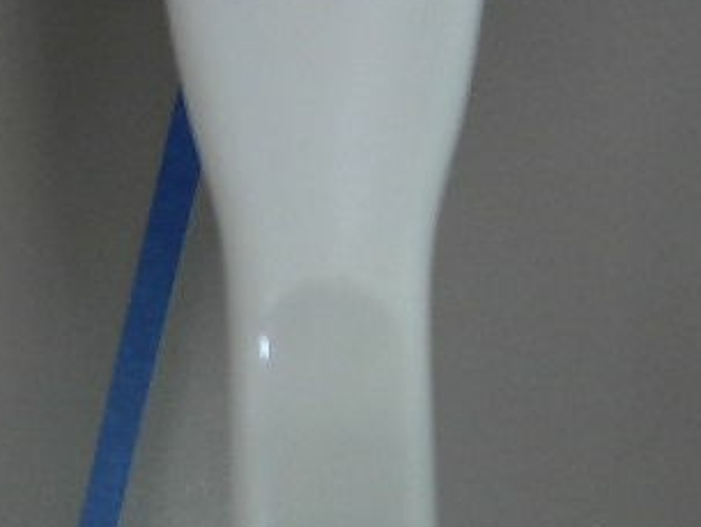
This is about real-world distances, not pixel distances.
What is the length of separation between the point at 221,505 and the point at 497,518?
0.073 metres

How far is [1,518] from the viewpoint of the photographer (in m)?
0.288

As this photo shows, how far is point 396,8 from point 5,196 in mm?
158

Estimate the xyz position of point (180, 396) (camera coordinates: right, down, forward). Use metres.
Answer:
(-0.045, 0.035, 0.281)

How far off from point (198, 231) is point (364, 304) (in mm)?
133

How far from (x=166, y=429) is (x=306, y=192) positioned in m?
0.160

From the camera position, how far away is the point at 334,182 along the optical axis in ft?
0.455

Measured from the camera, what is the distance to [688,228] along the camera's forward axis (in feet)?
0.914

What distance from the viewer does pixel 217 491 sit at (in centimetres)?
28.9

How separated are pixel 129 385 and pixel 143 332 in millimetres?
15

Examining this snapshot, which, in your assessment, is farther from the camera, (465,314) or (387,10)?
(465,314)

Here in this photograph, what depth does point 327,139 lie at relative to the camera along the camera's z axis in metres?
0.137

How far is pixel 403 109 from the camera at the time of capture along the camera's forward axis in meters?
0.140

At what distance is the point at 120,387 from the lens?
0.918 feet

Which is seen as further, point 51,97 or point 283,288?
point 51,97

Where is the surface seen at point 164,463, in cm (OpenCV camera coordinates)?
(-5.0, 5.3, 28.6)

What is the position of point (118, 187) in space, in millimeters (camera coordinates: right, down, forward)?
(-59, -19, 264)

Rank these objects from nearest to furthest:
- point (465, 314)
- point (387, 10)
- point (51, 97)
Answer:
point (387, 10) < point (51, 97) < point (465, 314)

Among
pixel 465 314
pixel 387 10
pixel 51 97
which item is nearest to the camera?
pixel 387 10

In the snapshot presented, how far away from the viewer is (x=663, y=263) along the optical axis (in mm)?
281

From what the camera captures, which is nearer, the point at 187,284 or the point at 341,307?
the point at 341,307

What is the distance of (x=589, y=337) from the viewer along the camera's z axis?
0.285 m

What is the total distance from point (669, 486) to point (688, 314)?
0.048 meters
